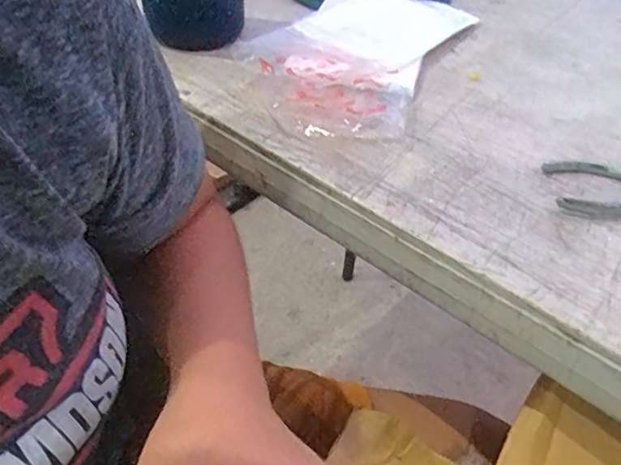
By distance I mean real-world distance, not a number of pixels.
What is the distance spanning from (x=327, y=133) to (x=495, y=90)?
0.548 ft

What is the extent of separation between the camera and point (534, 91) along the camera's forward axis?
0.49 meters

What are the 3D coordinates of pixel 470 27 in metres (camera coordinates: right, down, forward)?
(0.163, -0.209, 0.570)

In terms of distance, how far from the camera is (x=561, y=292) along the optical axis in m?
0.33

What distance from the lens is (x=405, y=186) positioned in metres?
0.39

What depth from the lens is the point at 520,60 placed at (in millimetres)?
539

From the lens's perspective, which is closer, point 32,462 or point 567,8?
point 32,462

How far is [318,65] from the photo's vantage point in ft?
1.55

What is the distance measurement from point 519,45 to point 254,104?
293 mm

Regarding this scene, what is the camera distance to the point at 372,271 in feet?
4.16

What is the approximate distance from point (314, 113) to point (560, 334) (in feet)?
0.77

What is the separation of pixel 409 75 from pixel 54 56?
334 mm

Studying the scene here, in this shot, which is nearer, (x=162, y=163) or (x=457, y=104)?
(x=162, y=163)

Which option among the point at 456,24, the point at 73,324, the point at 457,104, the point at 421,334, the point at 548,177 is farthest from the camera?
the point at 421,334

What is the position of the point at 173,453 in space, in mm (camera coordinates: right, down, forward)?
(-53, 85, 215)

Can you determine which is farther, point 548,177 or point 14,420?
point 548,177

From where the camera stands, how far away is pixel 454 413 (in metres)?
0.52

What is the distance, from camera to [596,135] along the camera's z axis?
43.6cm

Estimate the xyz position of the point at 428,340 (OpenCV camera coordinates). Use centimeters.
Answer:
(25.1, 23.0, 119.0)

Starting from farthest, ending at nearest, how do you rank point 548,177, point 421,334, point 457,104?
point 421,334 → point 457,104 → point 548,177

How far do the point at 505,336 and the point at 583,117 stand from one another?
8.51 inches

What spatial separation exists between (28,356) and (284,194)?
232 millimetres

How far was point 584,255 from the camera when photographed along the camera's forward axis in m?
0.35
